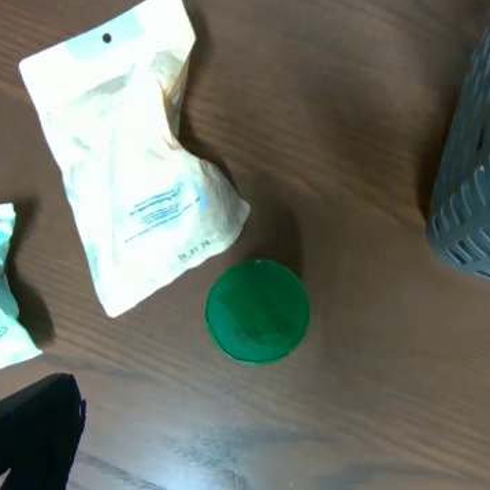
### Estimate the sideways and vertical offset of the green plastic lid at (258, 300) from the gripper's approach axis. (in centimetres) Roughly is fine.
3 centimetres left, then 8 centimetres down.

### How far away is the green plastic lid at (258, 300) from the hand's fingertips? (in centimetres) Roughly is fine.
18 centimetres.

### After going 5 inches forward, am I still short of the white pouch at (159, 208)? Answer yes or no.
Yes.

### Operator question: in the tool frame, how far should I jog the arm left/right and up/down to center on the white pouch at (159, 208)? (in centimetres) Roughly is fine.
10 centimetres left, then 5 centimetres down.

